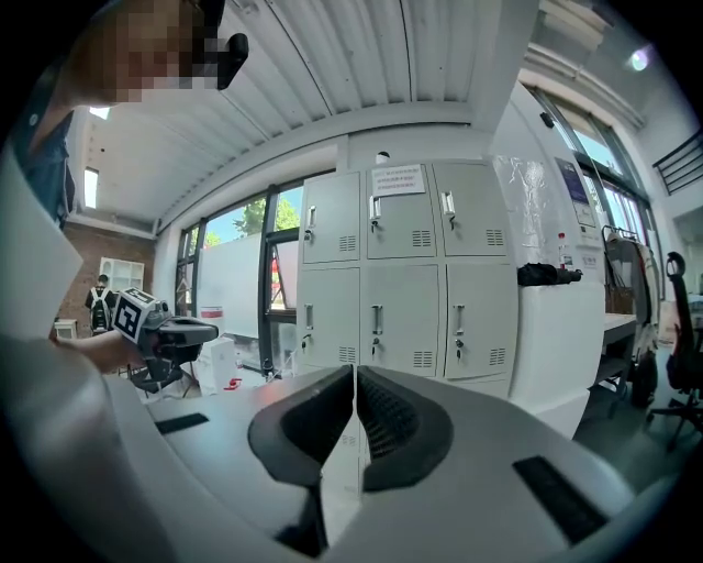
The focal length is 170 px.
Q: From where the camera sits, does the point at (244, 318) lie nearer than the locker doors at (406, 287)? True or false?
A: False.
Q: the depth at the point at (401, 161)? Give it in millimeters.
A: Approximately 653 millimeters.
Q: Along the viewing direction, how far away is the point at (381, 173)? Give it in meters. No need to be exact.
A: Approximately 0.67 meters.
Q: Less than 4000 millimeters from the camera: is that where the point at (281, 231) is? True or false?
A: True.
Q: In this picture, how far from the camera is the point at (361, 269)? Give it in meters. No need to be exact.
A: Approximately 0.67 meters.
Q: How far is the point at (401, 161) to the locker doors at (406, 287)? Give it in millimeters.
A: Approximately 590 millimeters.
